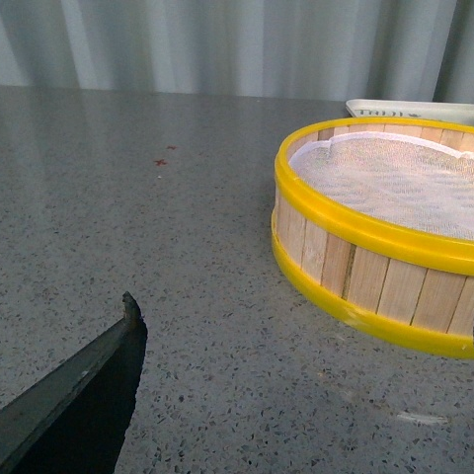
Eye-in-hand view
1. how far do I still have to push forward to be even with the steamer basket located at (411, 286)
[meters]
0.077m
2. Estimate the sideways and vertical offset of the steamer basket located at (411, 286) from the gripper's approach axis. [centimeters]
Right: 5.9cm / down: 4.5cm
